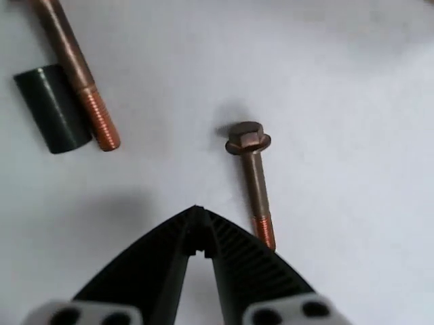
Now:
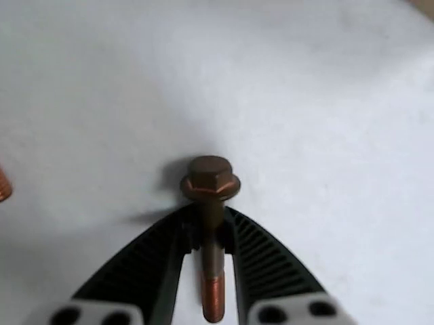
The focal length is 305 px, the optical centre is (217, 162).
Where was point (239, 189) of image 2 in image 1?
[269, 143]
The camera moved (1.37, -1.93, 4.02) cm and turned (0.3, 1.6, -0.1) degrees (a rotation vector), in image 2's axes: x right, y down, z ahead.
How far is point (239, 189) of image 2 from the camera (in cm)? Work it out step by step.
Same point in image 1: (269, 143)
Lens distortion: small
Corrected for the turn = (269, 143) rotated by (-0.3, -1.6, 0.1) degrees = (260, 145)
Shift in y = 145 − 189 = -44 px
Pixels from centre = 145 − 162 = -17 px
Depth = (focal length × move down − pixels from centre × move ahead) ÷ shift = (305 × (-1.93) − (-17) × 4.02) ÷ (-44) = (-588.65 − (-68.34)) ÷ (-44) = -520.31 ÷ (-44) = 11.8 cm
